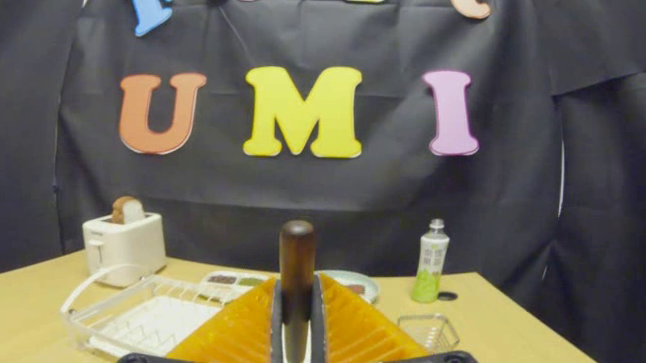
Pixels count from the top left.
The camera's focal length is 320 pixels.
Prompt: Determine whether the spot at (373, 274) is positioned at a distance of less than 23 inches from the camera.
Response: Nope.

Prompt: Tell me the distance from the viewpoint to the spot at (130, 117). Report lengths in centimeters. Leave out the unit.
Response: 88.3

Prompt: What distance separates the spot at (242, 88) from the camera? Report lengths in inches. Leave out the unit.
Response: 35.8

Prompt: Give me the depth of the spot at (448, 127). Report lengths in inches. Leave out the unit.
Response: 35.9

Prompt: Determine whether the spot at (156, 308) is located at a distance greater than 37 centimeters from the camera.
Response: Yep.

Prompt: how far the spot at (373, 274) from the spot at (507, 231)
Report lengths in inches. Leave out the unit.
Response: 18.5

